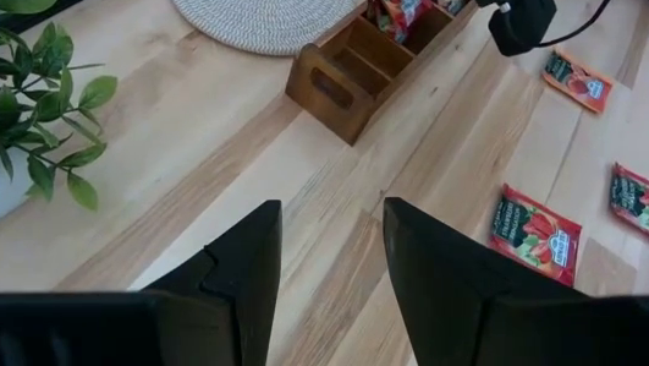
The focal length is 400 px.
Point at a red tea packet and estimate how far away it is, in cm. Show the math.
Position in the image: (534, 236)
Edge pixels: (495, 214), (576, 255)
Size in the image = sqrt((576 - 495)**2 + (255 - 214)**2) = 91 px
Actual size ~ 7.4 cm
Depth = focal length * actual size / size in the image = 400 * 7.4 / 91 = 32.5 cm
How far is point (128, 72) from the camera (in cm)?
33.5
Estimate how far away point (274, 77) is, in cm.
36.4
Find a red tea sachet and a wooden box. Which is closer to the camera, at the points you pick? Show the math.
Red tea sachet: pixel (570, 77), depth ~ 43.9 cm
Wooden box: pixel (377, 60), depth ~ 37.5 cm
Comparison: 37.5 < 43.9
Closer: wooden box
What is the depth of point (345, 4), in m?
0.420
